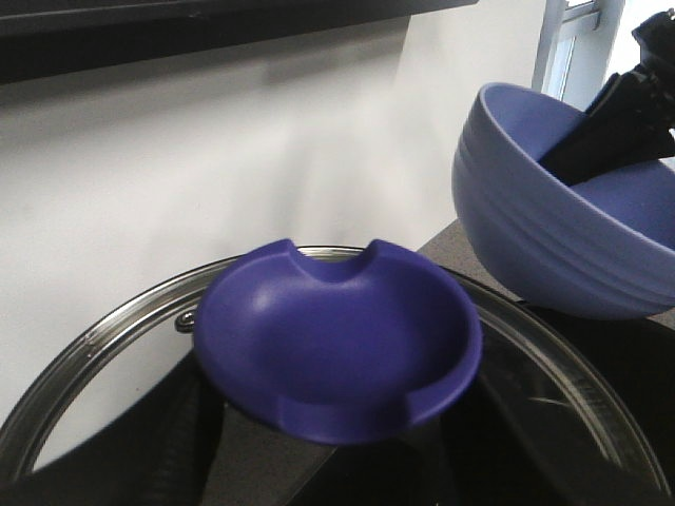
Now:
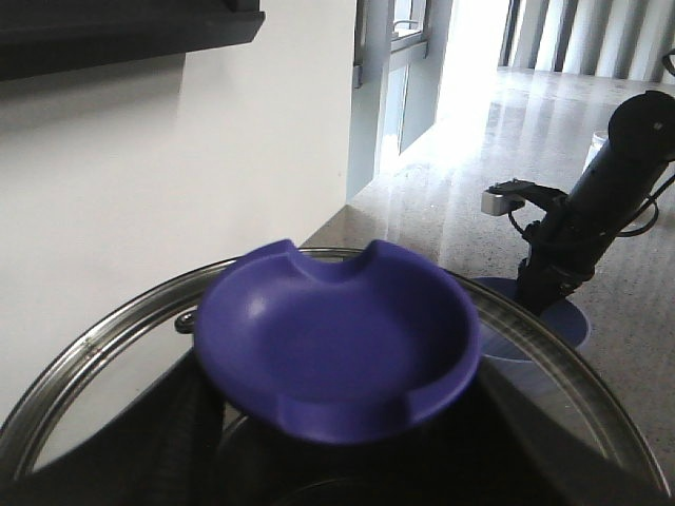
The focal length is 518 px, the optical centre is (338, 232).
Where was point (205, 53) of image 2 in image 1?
[426, 17]
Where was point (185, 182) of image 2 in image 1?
[394, 136]
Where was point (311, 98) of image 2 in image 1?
[500, 63]
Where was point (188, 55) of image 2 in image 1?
[412, 18]
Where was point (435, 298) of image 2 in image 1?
on the gripper
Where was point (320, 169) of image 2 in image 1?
hidden
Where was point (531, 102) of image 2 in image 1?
out of view
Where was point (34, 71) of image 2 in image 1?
[336, 27]
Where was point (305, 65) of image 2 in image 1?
[499, 31]
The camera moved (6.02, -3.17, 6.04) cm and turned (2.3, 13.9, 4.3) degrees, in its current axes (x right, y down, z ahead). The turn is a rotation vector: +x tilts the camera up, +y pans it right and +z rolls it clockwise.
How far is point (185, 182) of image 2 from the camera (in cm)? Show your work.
Match in image 1: (394, 136)
Lens distortion: small
Corrected for the turn = (394, 136) rotated by (-2.3, -13.9, -4.3) degrees = (261, 158)
Parallax in x = 261 - 185 = 76 px
Pixels from centre = 261 - 338 = -77 px
Depth = (focal length × move right - pixels from centre × move ahead) / parallax = (518 × 6.02 - (-77) × 6.04) / 76 = (3118.36 - (-465.08)) / 76 = 3583.44 / 76 = 47.2 cm
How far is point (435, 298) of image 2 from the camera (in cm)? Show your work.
Match in image 1: it moves with the camera, so can't triangulate
Depth by eye ≈ 10.6 cm
